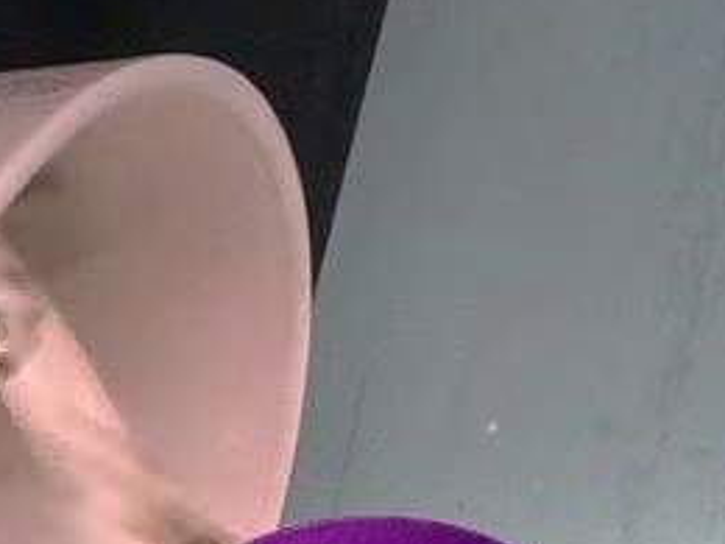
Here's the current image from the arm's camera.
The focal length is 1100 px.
Input: Determine whether point column 659, row 531 is located at a distance greater than 13 inches from the camera.
Output: yep
Input: How far from the camera would you say point column 704, row 90 is?
Output: 28.7 inches
Input: What's the spatial distance between point column 199, row 299 and point column 185, row 218?
Output: 0.8 inches
Input: Is point column 458, row 322 less than 20 inches from the camera?
Output: nope
Input: If I'm looking through this camera, how far away is point column 174, row 126?
Output: 6.5 inches
Input: I'd like the distance from the camera to point column 199, row 299.
Output: 8.2 inches
